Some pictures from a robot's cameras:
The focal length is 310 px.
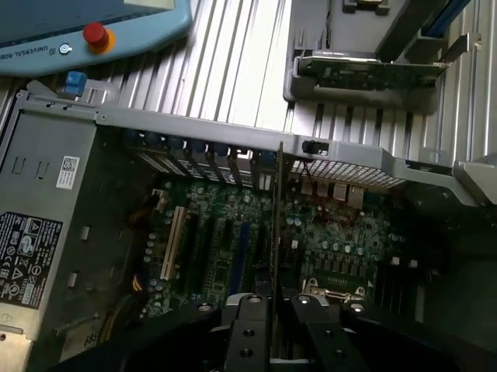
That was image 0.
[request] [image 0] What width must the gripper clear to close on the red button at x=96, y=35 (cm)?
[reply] Approximately 3.0 centimetres.
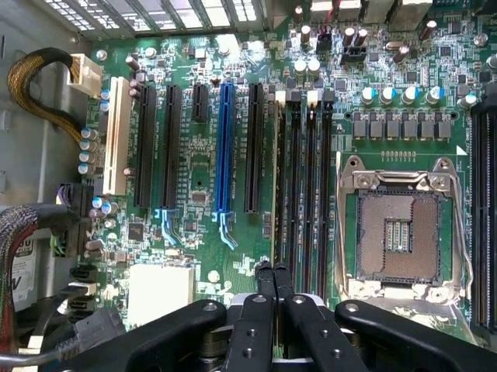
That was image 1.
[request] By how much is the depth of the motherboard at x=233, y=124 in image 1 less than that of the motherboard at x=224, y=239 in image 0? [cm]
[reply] 14.9 centimetres.
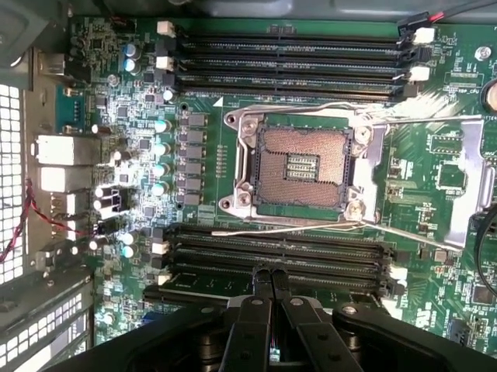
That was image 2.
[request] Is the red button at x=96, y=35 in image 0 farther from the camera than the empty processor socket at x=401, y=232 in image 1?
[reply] Yep.
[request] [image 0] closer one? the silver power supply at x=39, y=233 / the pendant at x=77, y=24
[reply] The silver power supply.
